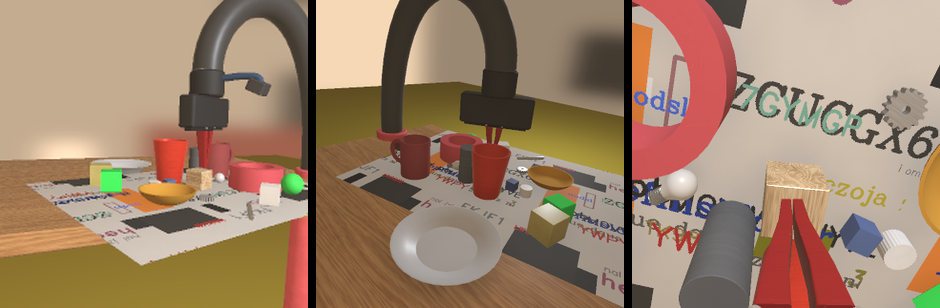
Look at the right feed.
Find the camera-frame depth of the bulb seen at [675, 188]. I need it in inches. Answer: 7.5 inches
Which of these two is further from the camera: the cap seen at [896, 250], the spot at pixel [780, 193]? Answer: The cap seen at [896, 250]
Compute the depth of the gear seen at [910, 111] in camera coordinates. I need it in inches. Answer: 7.7 inches
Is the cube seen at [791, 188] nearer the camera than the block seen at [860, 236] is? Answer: Yes
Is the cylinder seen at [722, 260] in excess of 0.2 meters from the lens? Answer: No
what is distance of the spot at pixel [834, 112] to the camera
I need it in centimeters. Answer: 20.1 centimeters
